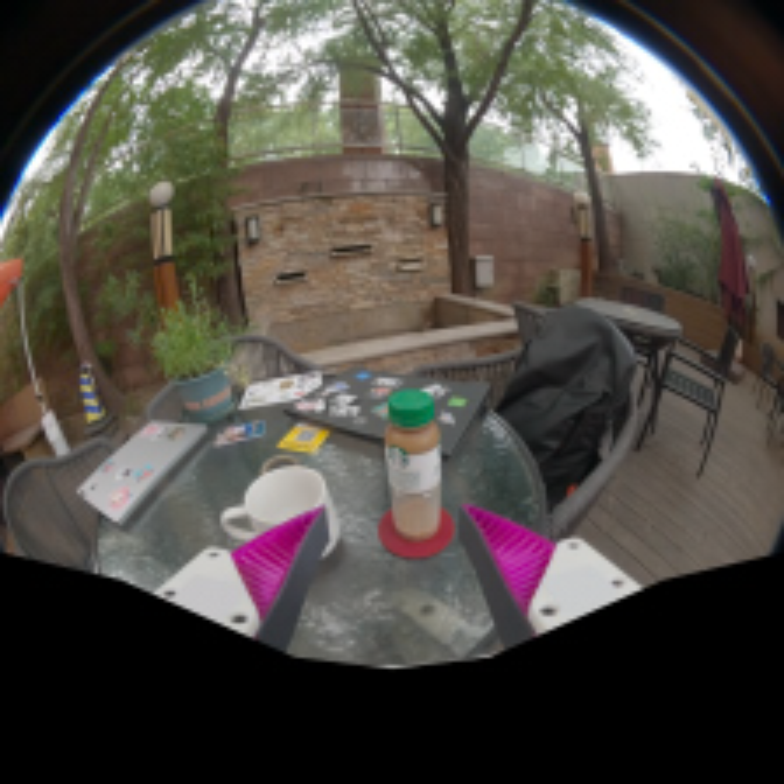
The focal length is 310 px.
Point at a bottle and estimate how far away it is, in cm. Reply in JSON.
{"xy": [411, 442], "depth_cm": 25.9}
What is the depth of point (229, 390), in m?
0.63
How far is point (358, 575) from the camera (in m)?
0.27
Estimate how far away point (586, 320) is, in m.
0.54
